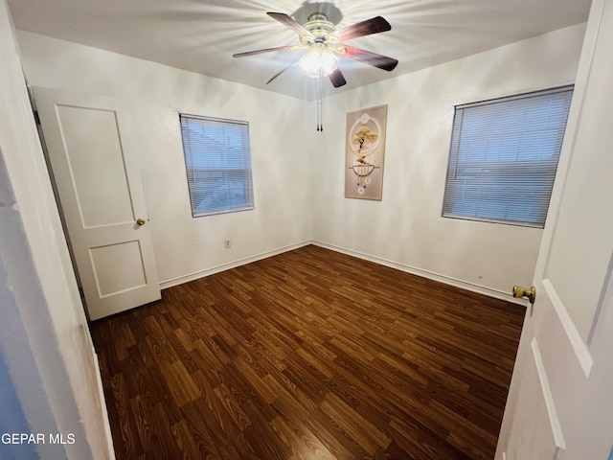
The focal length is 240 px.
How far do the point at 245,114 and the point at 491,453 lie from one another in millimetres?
3781

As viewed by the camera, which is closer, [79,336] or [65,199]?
[79,336]

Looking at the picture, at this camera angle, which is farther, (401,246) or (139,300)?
(401,246)

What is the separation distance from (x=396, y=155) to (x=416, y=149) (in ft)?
0.83

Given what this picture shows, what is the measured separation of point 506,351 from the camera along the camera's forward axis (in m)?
1.84

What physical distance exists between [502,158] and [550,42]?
93 cm

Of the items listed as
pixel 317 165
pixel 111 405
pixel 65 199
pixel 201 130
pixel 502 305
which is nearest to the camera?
pixel 111 405

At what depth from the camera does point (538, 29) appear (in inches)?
75.4

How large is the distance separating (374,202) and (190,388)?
293 centimetres

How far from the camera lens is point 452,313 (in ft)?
7.58

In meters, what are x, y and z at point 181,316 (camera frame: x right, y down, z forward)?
(-1.22, 0.85, 2.31)

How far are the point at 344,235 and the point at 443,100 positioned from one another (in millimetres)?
2199

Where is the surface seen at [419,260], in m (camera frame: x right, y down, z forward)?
(1.47, 0.39, 3.09)

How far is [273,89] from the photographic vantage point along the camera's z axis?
330cm

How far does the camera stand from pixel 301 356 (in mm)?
1815

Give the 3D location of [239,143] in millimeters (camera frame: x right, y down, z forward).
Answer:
(-911, -1186, 3240)

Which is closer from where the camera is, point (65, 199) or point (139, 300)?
point (65, 199)

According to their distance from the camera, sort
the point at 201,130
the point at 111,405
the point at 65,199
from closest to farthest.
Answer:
the point at 111,405
the point at 65,199
the point at 201,130

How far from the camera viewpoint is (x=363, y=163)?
3.41m

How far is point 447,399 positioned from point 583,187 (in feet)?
4.76

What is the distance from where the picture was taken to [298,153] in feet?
12.9

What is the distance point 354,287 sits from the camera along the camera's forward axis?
2.86m

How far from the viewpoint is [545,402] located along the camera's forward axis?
2.08 feet
